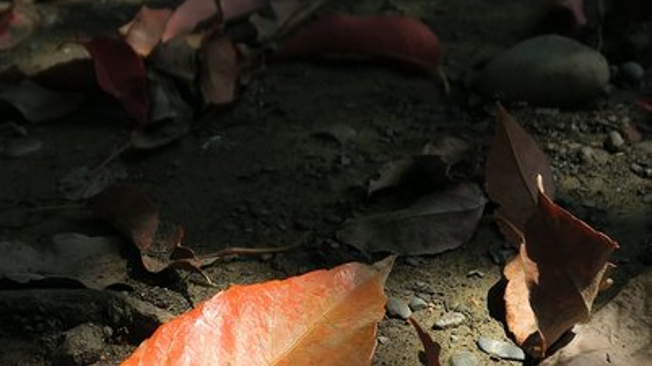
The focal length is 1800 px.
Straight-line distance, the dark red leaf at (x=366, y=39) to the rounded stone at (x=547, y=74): 2 inches.
